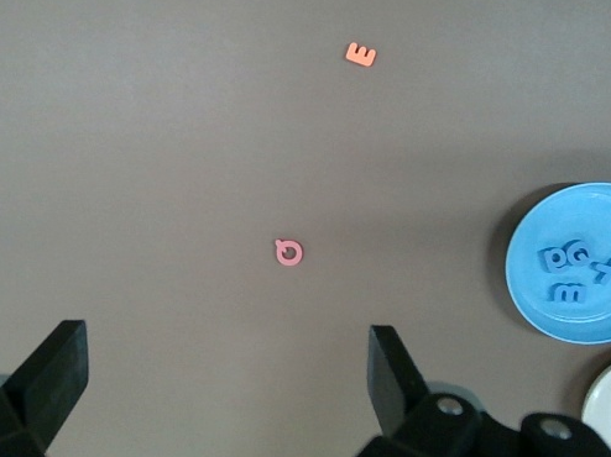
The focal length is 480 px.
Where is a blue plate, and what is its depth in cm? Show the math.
Location: (578, 267)
Opposite edges: (578, 185), (578, 342)
Size in the image = 342 − 185 = 157 px
Physical size ≈ 19.4 cm
Distance = focal length × physical size / size in the image = 480 × 19.4 / 157 = 59.3 cm
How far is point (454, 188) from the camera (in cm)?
58.8
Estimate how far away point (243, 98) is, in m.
0.59
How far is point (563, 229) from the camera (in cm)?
57.7
